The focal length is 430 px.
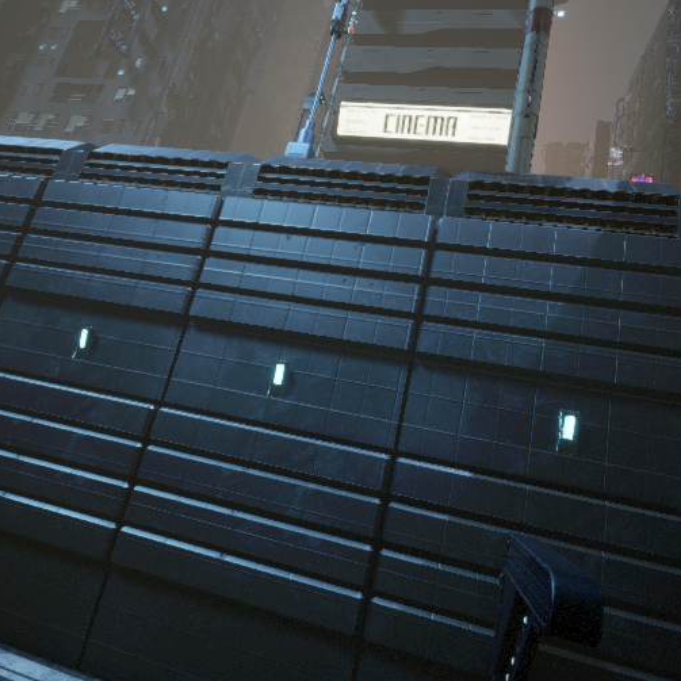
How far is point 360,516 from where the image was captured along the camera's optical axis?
30.2 ft

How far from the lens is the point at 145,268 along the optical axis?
39.9ft

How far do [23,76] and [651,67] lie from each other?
53.8m

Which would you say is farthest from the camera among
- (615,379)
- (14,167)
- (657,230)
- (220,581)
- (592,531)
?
(14,167)

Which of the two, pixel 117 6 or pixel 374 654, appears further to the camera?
pixel 117 6

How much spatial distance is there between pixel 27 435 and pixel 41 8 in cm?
4695

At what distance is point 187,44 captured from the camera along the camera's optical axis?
36700mm

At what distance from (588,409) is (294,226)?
8312 mm

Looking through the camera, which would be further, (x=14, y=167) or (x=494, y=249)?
(x=14, y=167)

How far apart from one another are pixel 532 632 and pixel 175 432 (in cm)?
840

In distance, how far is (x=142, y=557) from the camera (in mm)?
9952

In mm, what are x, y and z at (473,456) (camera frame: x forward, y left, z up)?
(9235, -2894, -2535)

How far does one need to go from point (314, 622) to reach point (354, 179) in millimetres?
10918

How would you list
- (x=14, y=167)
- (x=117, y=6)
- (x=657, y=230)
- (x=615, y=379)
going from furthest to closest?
(x=117, y=6)
(x=14, y=167)
(x=657, y=230)
(x=615, y=379)

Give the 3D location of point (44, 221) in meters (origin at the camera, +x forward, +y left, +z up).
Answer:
(13.41, 8.77, 3.53)

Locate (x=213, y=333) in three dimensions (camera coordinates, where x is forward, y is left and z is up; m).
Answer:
(11.41, 3.27, 0.16)

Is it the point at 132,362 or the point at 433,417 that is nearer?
the point at 433,417

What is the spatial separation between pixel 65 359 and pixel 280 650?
29.9 ft

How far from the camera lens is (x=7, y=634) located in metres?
10.3

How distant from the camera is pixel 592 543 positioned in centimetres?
821

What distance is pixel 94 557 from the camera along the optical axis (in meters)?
10.2

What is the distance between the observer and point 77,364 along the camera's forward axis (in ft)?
39.4

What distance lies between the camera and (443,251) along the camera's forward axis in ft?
34.6
